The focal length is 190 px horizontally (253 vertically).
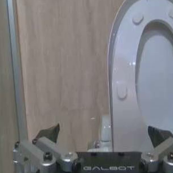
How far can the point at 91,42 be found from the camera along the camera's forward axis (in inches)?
36.73

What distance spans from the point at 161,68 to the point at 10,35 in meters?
0.704

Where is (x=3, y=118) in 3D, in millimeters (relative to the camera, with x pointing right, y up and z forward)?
(-390, -111, 904)

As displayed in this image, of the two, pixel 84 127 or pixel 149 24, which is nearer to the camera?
pixel 149 24

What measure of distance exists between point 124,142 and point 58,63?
48.6 cm

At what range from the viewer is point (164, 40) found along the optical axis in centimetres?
65.5

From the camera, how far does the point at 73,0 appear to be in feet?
3.015

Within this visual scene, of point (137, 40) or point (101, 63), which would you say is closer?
point (137, 40)

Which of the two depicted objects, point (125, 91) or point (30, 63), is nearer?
point (125, 91)

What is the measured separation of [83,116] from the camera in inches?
38.40

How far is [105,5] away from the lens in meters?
0.913

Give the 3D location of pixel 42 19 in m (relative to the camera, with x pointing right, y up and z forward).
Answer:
(-0.219, 0.254, 0.936)

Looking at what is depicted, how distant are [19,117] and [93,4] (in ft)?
1.816

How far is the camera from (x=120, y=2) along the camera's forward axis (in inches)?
35.75

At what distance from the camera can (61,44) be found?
940mm

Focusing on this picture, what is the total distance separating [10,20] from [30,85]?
0.257 meters

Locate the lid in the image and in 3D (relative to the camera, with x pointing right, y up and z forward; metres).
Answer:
(164,70), at (0.282, 0.042, 0.656)

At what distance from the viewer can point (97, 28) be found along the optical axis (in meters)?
0.925
